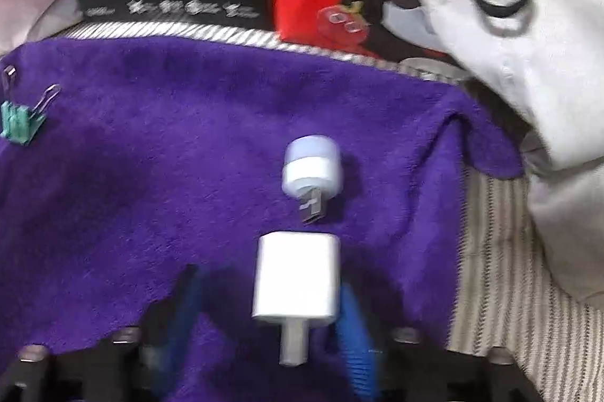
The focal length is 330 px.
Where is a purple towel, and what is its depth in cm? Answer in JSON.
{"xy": [150, 170], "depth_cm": 16.0}
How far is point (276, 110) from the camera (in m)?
0.165
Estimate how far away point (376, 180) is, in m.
0.142
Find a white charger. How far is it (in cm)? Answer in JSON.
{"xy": [297, 277], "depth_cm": 10.1}
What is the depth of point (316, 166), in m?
0.129
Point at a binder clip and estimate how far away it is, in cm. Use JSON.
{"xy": [20, 121], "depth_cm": 17.3}
